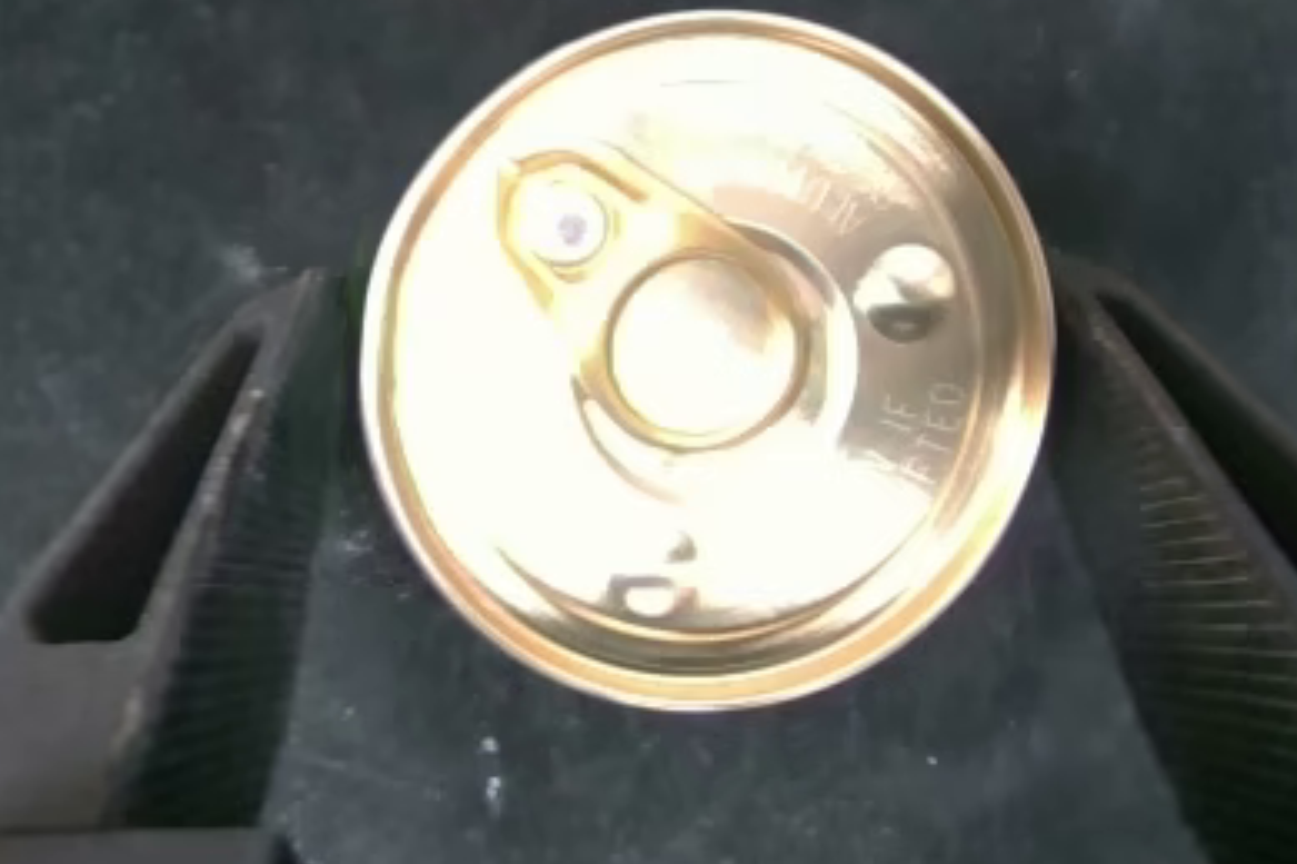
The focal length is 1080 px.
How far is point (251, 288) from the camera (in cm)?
12.9
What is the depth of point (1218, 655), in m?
0.081
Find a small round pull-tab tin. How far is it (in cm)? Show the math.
Position in the image: (708, 318)
Edge pixels: (361, 361), (1048, 361)
Apparent size = 1048 − 361 = 687 px
Real size ≈ 6.2 cm
Depth = focal length × real size / apparent size = 1080 × 6.2 / 687 = 9.7 cm
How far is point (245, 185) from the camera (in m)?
0.128
